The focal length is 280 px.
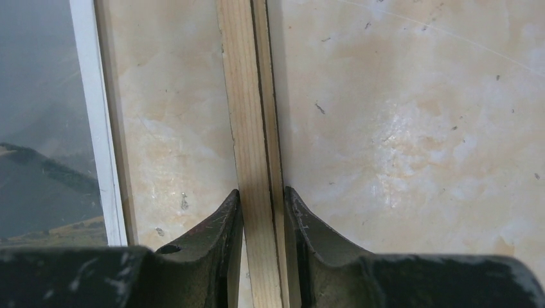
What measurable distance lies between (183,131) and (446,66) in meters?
0.134

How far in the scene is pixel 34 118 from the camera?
15.1 cm

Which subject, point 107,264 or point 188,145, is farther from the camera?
point 188,145

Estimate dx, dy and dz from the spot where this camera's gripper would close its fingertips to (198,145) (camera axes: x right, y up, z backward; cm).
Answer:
(-3.6, 2.6, 0.0)

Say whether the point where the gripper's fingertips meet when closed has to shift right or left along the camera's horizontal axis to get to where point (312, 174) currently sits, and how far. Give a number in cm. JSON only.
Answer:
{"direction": "right", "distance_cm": 2.5}

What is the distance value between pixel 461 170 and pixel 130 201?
0.180 meters

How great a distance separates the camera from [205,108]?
0.144m

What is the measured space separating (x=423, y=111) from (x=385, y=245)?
0.242 ft

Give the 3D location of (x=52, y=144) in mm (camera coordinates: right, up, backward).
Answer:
(-123, 7, -153)

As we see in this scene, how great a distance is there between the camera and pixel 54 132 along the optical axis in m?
0.151

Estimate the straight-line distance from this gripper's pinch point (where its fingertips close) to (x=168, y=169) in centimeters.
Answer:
5.6

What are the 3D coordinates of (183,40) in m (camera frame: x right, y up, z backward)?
(-0.045, 0.058, -0.138)

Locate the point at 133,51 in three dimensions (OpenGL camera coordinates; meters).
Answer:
(-0.071, 0.053, -0.141)

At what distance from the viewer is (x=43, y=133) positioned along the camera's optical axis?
152 mm

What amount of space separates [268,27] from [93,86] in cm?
9.6

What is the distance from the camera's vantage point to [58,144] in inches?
6.01

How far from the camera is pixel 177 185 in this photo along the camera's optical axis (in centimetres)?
15.5

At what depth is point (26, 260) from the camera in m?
0.032

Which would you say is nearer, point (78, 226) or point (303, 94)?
point (303, 94)

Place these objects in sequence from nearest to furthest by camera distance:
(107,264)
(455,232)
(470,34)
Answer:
(107,264) → (470,34) → (455,232)

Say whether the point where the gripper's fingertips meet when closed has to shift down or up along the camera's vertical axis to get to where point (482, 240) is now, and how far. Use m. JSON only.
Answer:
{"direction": "down", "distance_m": 0.025}

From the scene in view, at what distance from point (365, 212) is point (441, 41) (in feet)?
0.297

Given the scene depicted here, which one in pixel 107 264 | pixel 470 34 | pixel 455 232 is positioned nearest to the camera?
pixel 107 264

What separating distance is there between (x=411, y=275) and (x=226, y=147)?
0.125 meters

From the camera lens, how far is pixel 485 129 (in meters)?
0.134

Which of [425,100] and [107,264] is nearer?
[107,264]

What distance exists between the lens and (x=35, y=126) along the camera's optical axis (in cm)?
15.1
